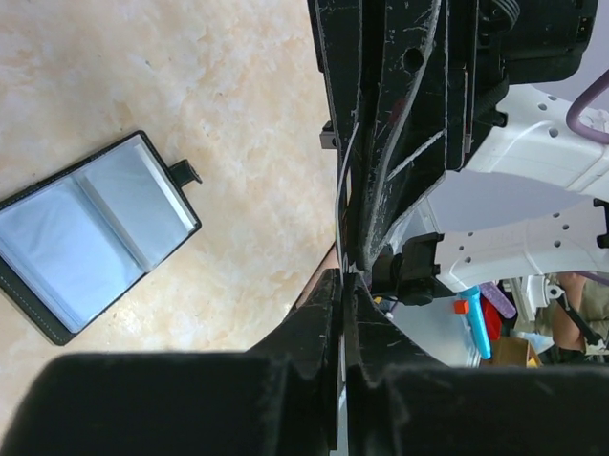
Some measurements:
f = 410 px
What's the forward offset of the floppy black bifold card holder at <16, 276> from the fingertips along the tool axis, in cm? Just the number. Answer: 7.1
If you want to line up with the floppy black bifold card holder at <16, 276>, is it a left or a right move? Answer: left
